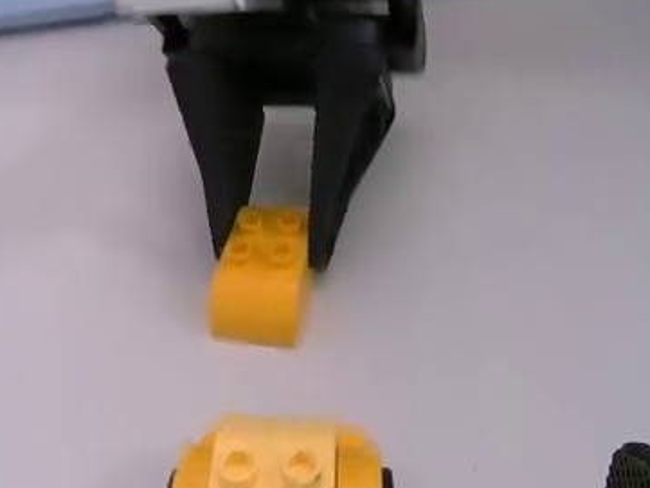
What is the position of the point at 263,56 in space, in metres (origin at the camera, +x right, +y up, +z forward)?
(-0.023, 0.070, 0.259)

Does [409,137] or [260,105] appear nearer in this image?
[260,105]

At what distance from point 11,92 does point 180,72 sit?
192 mm

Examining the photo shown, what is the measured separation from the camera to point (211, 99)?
251 mm

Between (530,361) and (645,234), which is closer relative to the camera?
(530,361)

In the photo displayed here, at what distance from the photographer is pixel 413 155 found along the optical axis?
323 mm

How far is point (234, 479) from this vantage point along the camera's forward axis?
17.0 centimetres

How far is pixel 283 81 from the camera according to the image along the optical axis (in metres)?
0.282

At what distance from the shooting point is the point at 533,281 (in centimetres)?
26.5

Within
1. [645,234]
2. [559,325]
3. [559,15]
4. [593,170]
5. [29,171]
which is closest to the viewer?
[559,325]

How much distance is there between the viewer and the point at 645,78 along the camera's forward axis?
0.354m

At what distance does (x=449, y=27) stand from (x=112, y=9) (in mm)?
210

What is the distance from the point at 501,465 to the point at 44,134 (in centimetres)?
27.4

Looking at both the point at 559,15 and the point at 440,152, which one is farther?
the point at 559,15

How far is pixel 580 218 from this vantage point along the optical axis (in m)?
0.288

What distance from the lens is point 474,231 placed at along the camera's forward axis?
0.939 ft

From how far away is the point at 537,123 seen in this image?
333 mm

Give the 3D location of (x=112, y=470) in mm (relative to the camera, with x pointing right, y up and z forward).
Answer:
(-68, -72, 219)

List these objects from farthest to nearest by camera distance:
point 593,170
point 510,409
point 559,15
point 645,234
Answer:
point 559,15
point 593,170
point 645,234
point 510,409

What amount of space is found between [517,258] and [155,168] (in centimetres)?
16.8

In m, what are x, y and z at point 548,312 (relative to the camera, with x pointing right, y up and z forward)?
(0.078, -0.024, 0.254)

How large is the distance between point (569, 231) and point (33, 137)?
0.863ft

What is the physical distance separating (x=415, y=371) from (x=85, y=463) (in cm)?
11.2
